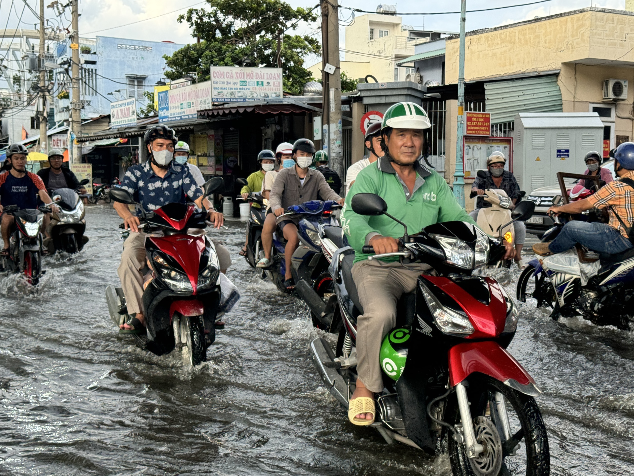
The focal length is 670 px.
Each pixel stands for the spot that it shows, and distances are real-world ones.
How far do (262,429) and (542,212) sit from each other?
1043cm

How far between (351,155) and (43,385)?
15.3 meters

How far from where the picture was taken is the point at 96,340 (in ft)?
20.1

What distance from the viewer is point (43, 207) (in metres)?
9.22

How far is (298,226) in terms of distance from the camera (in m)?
7.57

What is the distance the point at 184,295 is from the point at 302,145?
366 centimetres

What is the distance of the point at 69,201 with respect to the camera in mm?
10956

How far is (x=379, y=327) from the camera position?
11.0 feet

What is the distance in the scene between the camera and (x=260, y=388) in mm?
4863

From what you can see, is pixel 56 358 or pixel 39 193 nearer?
pixel 56 358

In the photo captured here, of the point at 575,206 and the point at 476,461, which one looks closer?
the point at 476,461

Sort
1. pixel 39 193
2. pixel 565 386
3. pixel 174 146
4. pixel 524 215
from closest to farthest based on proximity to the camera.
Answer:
pixel 524 215 → pixel 565 386 → pixel 174 146 → pixel 39 193

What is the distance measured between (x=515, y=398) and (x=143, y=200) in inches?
149

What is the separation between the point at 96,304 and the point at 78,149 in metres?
26.6

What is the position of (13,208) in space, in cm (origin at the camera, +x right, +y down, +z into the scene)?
(-400, -38, 884)

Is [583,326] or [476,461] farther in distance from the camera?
[583,326]

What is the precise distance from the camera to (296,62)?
1263 inches

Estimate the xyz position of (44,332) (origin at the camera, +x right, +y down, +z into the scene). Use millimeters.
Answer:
(-2615, 908, 6450)

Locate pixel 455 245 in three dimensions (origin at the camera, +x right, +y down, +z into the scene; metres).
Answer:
(0.65, 0.04, 3.14)

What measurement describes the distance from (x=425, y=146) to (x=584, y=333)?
3.51 meters

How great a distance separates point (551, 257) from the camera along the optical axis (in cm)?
662

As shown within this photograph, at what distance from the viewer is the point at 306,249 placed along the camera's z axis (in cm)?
727

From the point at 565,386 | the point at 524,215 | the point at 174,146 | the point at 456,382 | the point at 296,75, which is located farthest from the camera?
the point at 296,75
